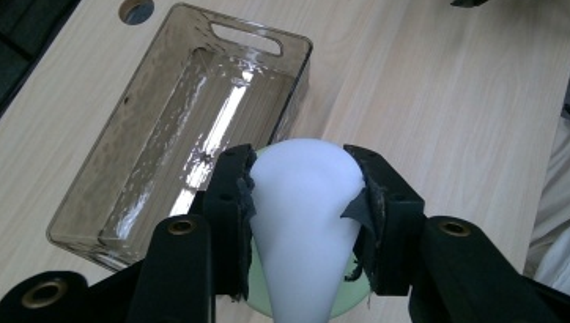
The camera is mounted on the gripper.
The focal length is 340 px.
Q: distance between the bin at pixel <178, 133> and the surface at <259, 107>?
9.7 centimetres
What distance separates the bin at pixel <178, 133> from the camera?
38.8 centimetres
The surface at <169, 70> and the surface at <383, 243>: which one is nearer to the camera?
the surface at <383, 243>
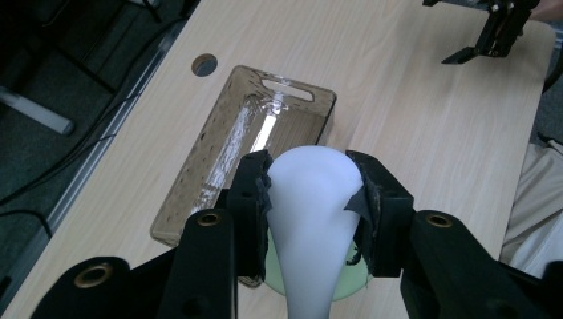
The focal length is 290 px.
Q: distance between the surface at <153, 212> and the bin at pixel <218, 140>?
15.3 centimetres
What distance separates the bin at pixel <218, 140> from the camera?
44.1 centimetres
